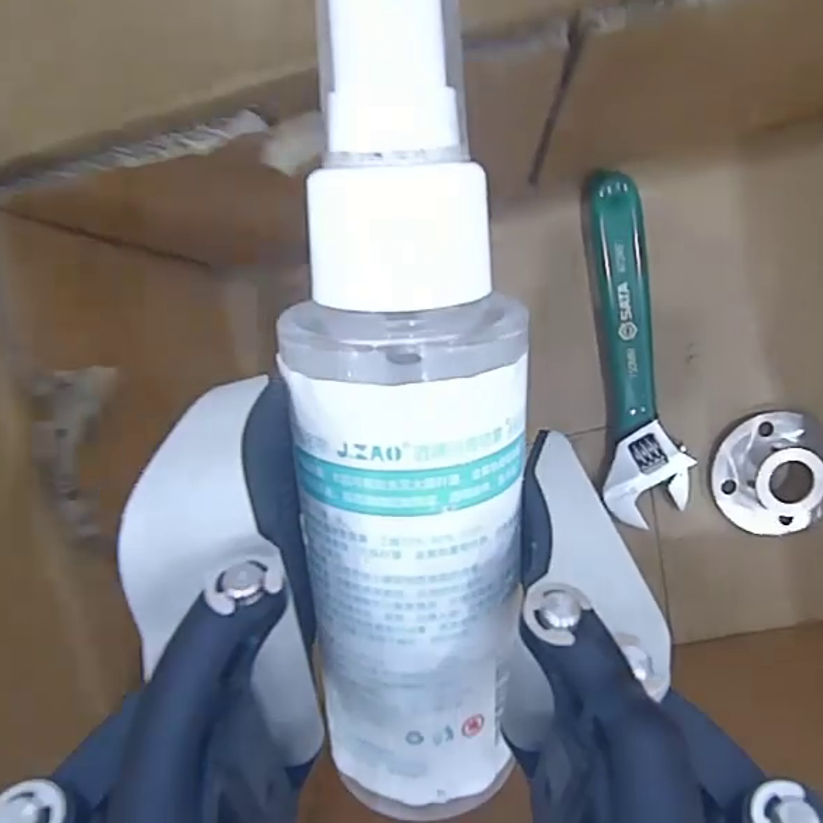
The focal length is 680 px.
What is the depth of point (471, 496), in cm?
10.9
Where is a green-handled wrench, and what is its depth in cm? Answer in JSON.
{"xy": [629, 334], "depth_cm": 28.5}
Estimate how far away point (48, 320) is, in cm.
19.6
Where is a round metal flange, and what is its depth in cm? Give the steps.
Position in the image: (774, 473)
Opposite edges: (773, 410), (773, 537)
Size in pixels = 537 - 410 = 127 px
True size: about 5.5 cm
Depth = focal length * true size / size in pixels = 680 * 5.5 / 127 = 29.4 cm
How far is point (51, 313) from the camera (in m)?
0.198
